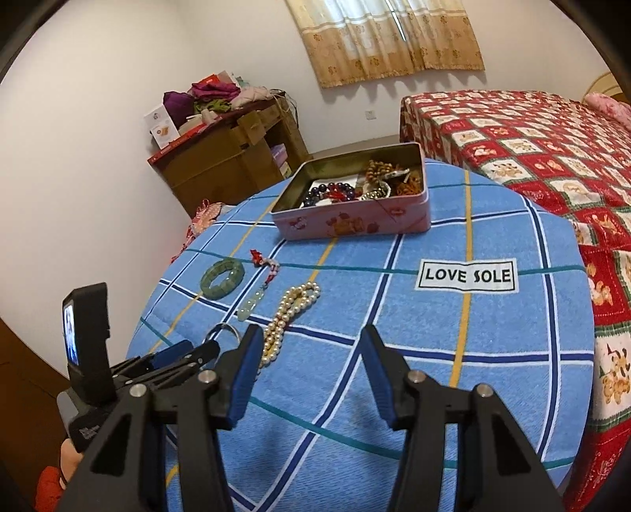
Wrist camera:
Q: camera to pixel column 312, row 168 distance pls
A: About 39.4 cm.
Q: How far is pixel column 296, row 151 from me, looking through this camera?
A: About 183.6 cm.
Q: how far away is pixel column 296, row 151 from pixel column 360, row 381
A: About 198.4 cm.
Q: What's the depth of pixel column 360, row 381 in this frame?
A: About 16.3 cm.
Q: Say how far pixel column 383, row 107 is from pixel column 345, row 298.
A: About 216.3 cm.
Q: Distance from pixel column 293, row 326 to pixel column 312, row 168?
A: About 28.5 cm.
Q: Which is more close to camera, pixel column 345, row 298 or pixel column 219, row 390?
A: Pixel column 219, row 390.
